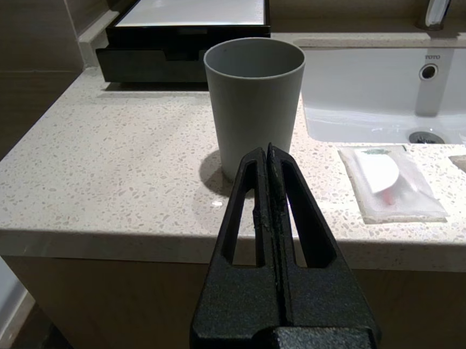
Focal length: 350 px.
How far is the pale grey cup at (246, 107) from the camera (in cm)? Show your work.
Real size ≈ 6.6 cm
Edges: (213, 113), (299, 99)
Size in pixels = √((299 − 213)² + (113 − 99)²) = 87 px
Distance from the camera = focal length × real size ÷ size in pixels = 350 × 6.6 ÷ 87 = 26.6 cm
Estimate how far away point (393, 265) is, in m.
0.28
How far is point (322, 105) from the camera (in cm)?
64.5
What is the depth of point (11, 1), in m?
0.46
